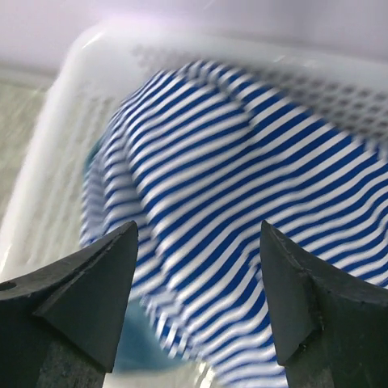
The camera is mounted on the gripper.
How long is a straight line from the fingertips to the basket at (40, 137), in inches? 7.1 in in a straight line.
